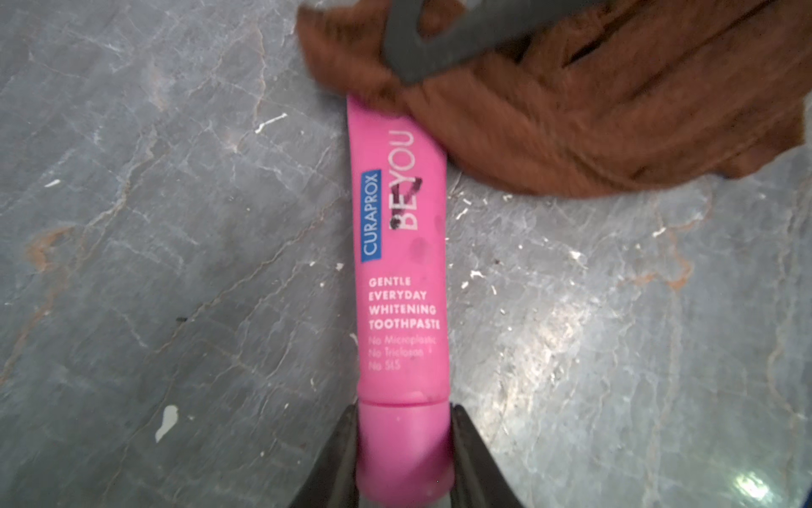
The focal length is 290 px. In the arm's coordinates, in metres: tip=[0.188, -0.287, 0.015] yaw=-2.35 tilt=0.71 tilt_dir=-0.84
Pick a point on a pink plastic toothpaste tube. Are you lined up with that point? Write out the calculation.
Pink plastic toothpaste tube: pixel (402, 285)
Where the gripper would land, going straight down: (403, 417)
Gap right in the image ≈ -0.002 m
Gap up in the image ≈ 0.039 m
Image right, in the arm's axes = (cos(yaw), sin(yaw)) = (cos(-2.35), sin(-2.35)) = (-0.703, -0.711)
Image up, in the arm's axes = (-sin(yaw), cos(yaw)) = (0.711, -0.703)
Move = gap right * image right + gap up * image up = -0.002 * (-0.703, -0.711) + 0.039 * (0.711, -0.703) = (0.029, -0.026) m
Target = tip + move = (0.188, -0.287) + (0.029, -0.026) = (0.217, -0.313) m
Length of the move = sqrt(0.029^2 + (-0.026)^2) = 0.039 m
Lined up (within 0.02 m)? 0.039 >= 0.02, so no
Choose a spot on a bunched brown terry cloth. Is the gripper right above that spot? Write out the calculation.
Bunched brown terry cloth: pixel (592, 123)
Where the gripper would land, going straight down: (403, 417)
Gap right in the image ≈ 0.079 m
Gap up in the image ≈ 0.105 m
Image right, in the arm's axes = (cos(yaw), sin(yaw)) = (cos(-2.35), sin(-2.35)) = (-0.703, -0.711)
Image up, in the arm's axes = (-sin(yaw), cos(yaw)) = (0.711, -0.703)
Move = gap right * image right + gap up * image up = 0.079 * (-0.703, -0.711) + 0.105 * (0.711, -0.703) = (0.019, -0.130) m
Target = tip + move = (0.188, -0.287) + (0.019, -0.130) = (0.207, -0.417) m
Length of the move = sqrt(0.019^2 + (-0.130)^2) = 0.131 m
Lined up (within 0.02 m)? 0.131 >= 0.02, so no
